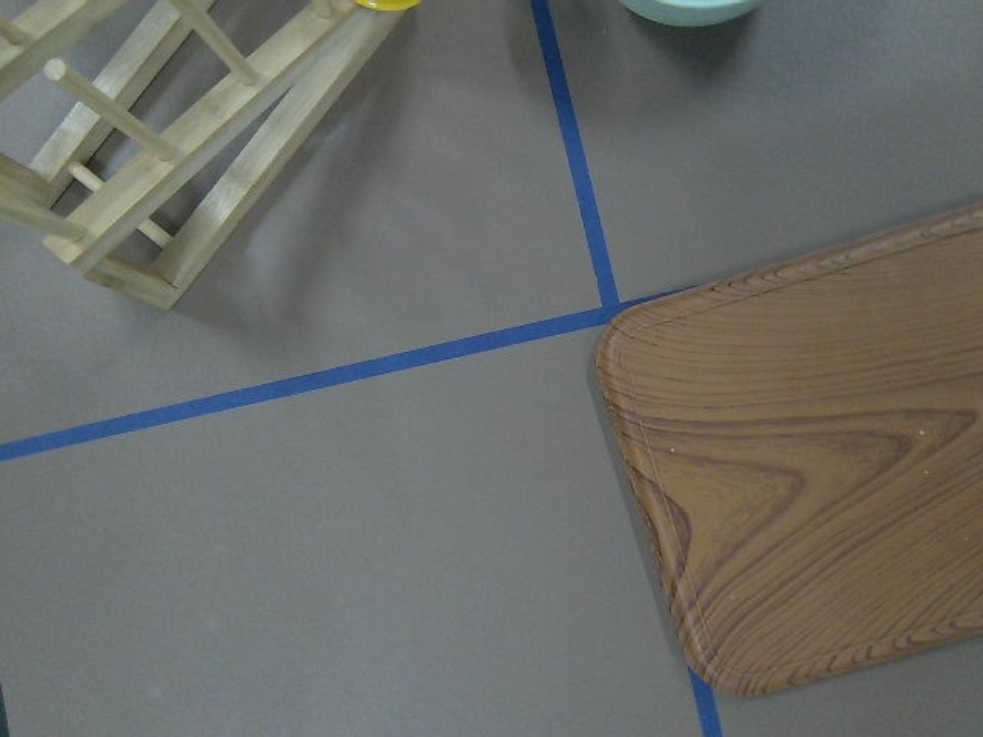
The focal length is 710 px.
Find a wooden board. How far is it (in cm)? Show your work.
Pixel: (814, 493)
Edges: (782, 266), (898, 658)
Span in pixels = sqrt((898 - 782)^2 + (658 - 266)^2) = 409 px
Real span ≈ 21.4 cm
Distance = focal length * real span / span in pixels = 710 * 21.4 / 409 = 37.1 cm
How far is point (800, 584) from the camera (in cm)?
37.6
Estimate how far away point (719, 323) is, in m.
0.390
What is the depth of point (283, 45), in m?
0.372
